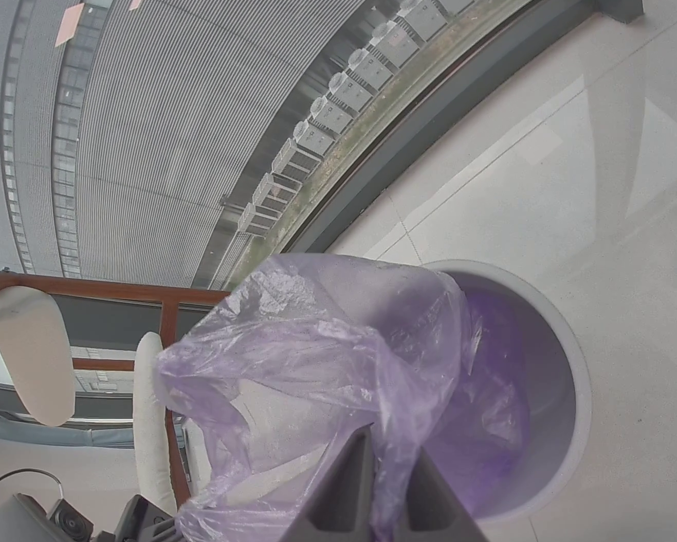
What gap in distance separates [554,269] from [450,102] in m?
0.361

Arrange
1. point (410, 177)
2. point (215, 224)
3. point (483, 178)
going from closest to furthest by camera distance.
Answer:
point (483, 178) < point (410, 177) < point (215, 224)

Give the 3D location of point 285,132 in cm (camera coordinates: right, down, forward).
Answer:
(-12.1, -29.5, 54.2)

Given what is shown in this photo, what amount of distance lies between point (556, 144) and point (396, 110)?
0.338 m

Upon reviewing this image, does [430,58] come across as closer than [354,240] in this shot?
Yes

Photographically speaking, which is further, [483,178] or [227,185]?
[227,185]

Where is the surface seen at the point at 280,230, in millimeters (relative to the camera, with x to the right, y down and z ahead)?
(-170, -117, 775)

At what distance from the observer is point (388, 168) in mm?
545

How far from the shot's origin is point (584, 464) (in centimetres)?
20.4

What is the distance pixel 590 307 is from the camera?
25.0 centimetres

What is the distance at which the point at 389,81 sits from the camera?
0.474 meters

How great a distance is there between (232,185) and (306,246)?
245mm

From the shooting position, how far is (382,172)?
21.72 inches

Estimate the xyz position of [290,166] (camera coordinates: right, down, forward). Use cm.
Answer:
(-11.8, -24.6, 61.7)

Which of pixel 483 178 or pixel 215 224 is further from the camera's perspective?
pixel 215 224

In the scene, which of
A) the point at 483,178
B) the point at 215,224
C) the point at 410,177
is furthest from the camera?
the point at 215,224

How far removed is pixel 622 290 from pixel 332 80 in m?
0.597

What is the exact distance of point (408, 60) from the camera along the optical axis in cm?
43.7

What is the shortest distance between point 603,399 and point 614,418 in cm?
3.2

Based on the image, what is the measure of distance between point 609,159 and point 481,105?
0.265 m

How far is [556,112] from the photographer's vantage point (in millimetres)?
312

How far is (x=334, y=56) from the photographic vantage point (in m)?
0.425

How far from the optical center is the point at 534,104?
13.52 inches
